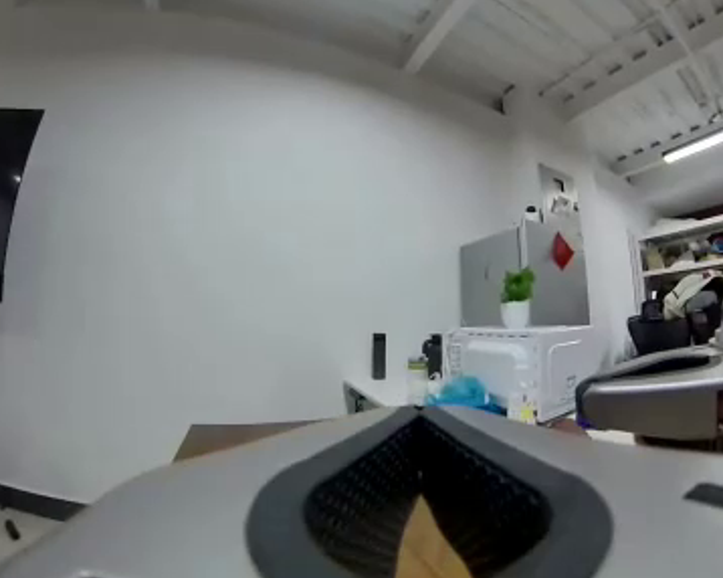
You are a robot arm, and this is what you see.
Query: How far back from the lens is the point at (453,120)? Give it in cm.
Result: 180.9 centimetres
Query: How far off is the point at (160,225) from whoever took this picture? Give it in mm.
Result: 1209 millimetres
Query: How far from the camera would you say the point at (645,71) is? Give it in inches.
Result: 48.7 inches
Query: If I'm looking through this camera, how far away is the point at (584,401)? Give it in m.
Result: 0.156 metres
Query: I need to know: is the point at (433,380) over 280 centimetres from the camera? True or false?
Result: false
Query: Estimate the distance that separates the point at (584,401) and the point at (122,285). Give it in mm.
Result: 1511 millimetres
